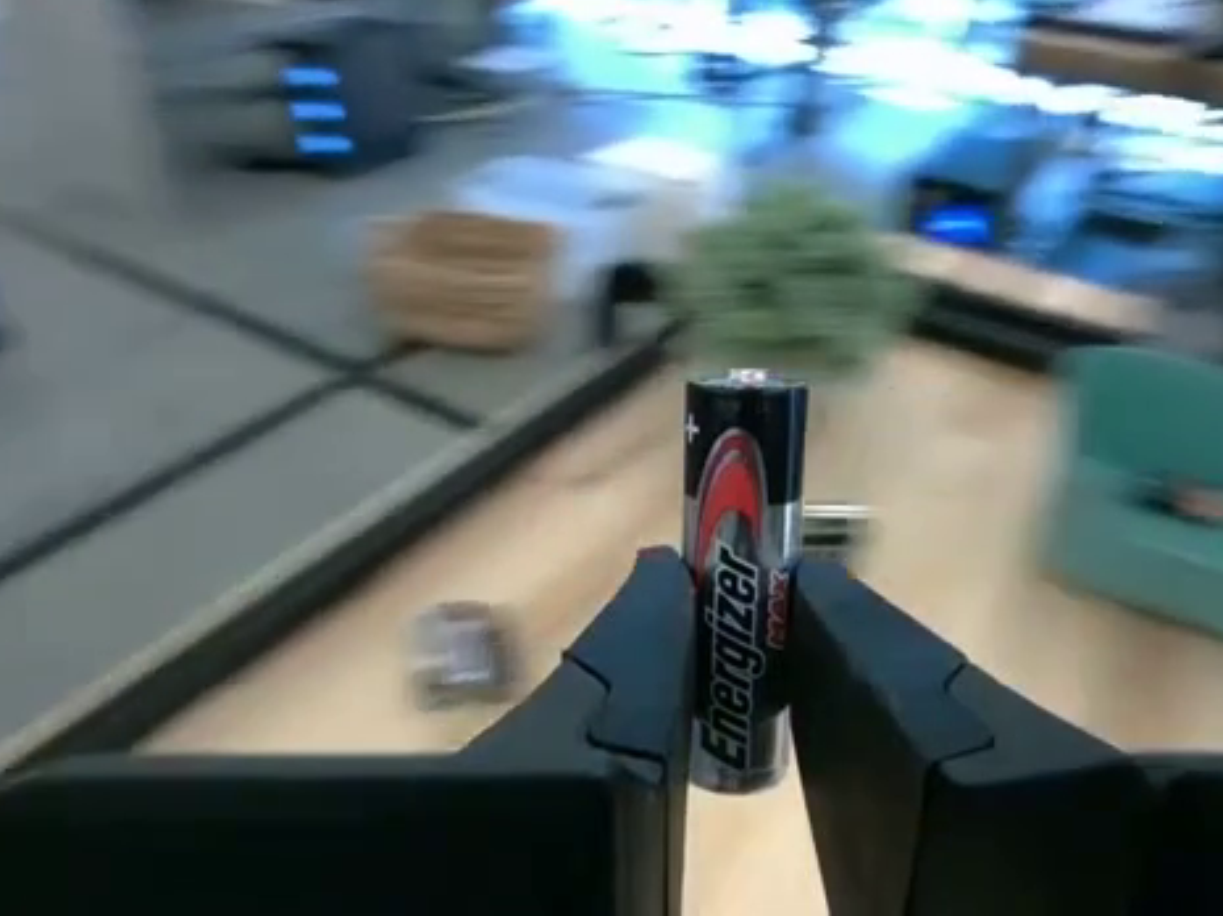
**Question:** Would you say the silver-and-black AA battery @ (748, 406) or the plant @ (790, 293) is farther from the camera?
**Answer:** the plant

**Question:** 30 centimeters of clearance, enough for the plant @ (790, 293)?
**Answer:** yes

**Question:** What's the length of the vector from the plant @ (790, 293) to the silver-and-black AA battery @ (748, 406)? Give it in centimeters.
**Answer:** 40.3 centimeters

